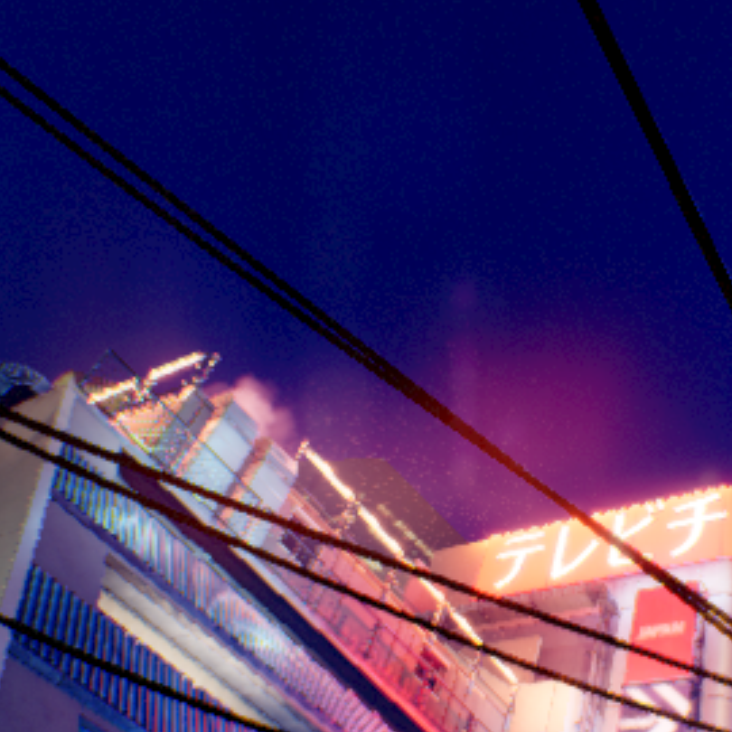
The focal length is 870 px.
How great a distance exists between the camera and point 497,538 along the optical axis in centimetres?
4119

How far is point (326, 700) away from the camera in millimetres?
17686

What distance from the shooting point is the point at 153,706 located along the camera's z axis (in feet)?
40.9

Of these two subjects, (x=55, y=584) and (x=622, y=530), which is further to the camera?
(x=622, y=530)

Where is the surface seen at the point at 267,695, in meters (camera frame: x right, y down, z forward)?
(-1.88, 6.56, 16.91)

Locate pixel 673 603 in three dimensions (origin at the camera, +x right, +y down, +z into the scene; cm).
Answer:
(1162, 900, 3035)

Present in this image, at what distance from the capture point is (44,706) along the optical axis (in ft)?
35.4

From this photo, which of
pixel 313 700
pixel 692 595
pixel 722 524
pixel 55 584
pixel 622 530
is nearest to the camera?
pixel 692 595

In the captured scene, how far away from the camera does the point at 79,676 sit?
11.6 meters

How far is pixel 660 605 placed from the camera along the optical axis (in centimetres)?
3067

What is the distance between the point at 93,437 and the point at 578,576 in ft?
80.2

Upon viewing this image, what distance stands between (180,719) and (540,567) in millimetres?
27316

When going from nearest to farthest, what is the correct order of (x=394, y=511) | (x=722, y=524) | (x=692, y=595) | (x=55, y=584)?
(x=692, y=595)
(x=55, y=584)
(x=722, y=524)
(x=394, y=511)

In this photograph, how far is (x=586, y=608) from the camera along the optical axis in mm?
34101

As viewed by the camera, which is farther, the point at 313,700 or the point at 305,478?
the point at 305,478

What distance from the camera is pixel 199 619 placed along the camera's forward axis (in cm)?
1569

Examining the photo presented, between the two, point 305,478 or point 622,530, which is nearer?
point 622,530

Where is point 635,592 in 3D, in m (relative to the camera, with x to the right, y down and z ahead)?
(11.03, 9.30, 33.17)

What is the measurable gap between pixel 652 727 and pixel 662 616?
4.71 meters

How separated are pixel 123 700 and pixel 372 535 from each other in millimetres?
60371

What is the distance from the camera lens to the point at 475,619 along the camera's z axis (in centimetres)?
3543

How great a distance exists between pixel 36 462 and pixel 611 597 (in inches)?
903

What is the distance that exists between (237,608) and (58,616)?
17.7ft
